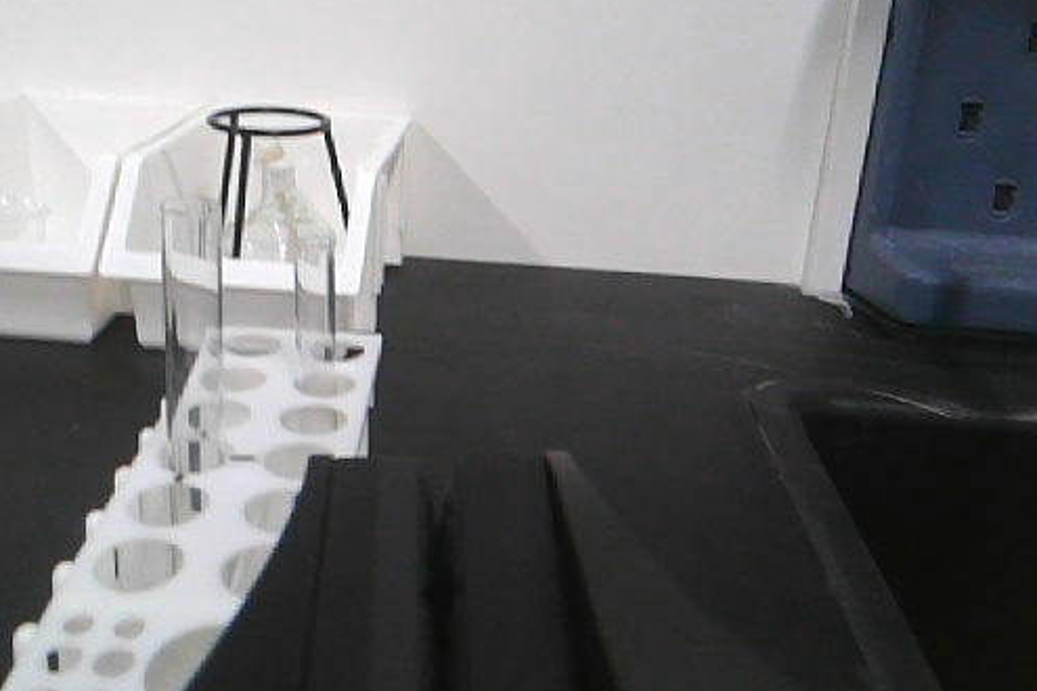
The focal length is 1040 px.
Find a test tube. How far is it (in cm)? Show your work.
Location: (193, 281)
Edges: (190, 197), (193, 469)
Span in the image = √((193 − 190)² + (469 − 197)²) = 272 px
Real span ≈ 8.5 cm
Depth = focal length × real span / span in the image = 1040 × 8.5 / 272 = 32.5 cm
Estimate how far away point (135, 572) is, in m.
0.284
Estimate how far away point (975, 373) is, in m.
0.660
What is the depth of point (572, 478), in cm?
10.9
